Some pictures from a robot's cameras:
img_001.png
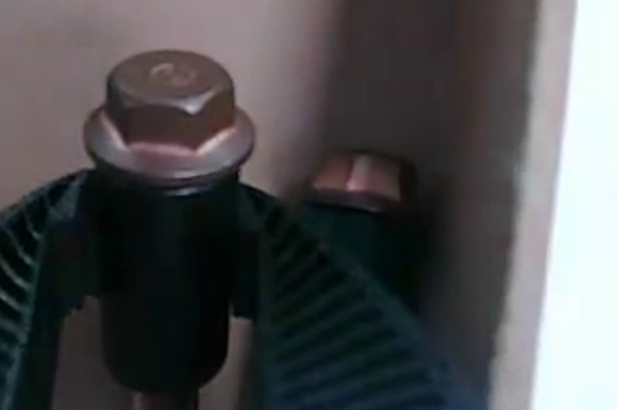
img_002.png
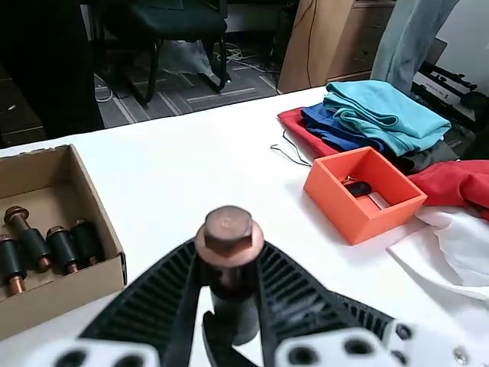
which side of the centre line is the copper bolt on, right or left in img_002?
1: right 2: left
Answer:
2
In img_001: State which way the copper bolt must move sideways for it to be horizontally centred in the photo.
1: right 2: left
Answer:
1
